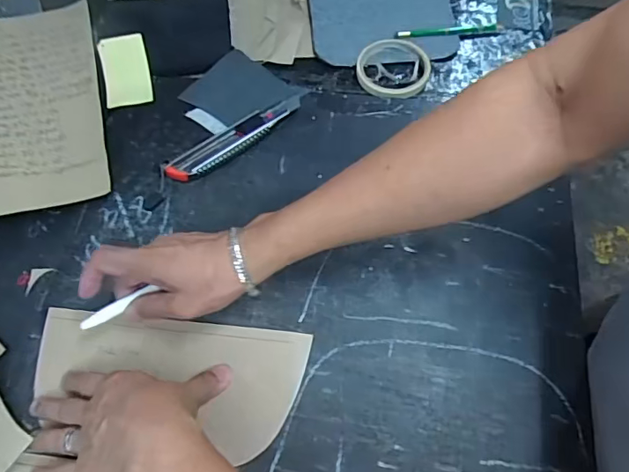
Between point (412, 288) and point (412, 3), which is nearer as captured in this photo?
point (412, 288)

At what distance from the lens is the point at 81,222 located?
52.6 centimetres

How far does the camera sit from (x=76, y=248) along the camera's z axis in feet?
1.69

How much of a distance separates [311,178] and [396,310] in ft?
0.56

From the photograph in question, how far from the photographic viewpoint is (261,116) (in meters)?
0.56

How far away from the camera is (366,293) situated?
47.6 centimetres

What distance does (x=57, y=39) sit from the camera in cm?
57.4

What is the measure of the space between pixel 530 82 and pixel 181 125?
39.5cm

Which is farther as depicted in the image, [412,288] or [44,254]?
[44,254]

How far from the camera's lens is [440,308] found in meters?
0.47

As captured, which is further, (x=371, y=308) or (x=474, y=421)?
(x=371, y=308)

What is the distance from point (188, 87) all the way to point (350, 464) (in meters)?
0.45

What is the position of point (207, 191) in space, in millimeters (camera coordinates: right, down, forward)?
(-114, -47, 535)

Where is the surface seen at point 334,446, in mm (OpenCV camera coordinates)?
(16, 174, 415)

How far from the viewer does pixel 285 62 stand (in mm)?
642

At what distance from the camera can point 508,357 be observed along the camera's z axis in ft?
1.45

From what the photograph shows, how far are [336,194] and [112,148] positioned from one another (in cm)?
31.6

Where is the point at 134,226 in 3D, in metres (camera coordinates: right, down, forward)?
(-0.187, -0.010, 0.519)

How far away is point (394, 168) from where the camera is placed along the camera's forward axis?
13.98 inches

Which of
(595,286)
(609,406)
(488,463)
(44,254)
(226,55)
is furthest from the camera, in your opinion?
(595,286)

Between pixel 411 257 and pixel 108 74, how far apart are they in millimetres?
425

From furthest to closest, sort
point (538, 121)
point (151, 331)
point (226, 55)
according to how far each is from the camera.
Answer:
point (226, 55) → point (151, 331) → point (538, 121)

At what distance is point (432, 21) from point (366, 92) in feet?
0.52
